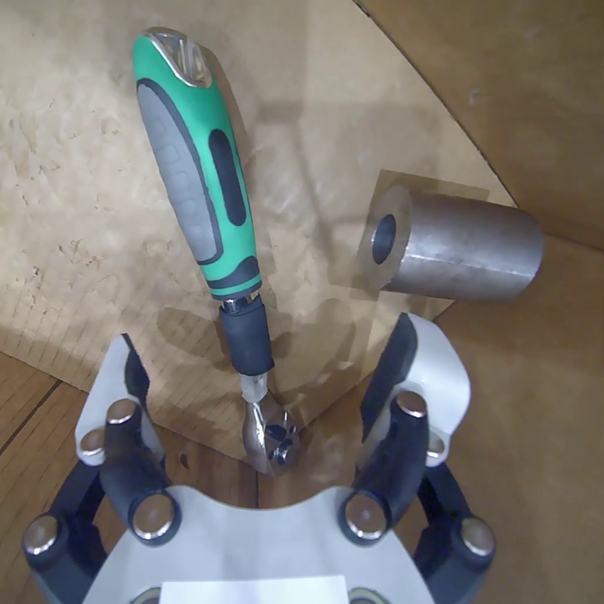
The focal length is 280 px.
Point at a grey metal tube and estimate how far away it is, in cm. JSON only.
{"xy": [457, 254], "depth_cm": 9.7}
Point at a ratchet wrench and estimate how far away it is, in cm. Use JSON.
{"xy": [198, 175], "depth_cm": 8.9}
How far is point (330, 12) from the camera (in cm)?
8.8
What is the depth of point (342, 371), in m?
0.168
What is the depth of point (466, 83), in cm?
8.5
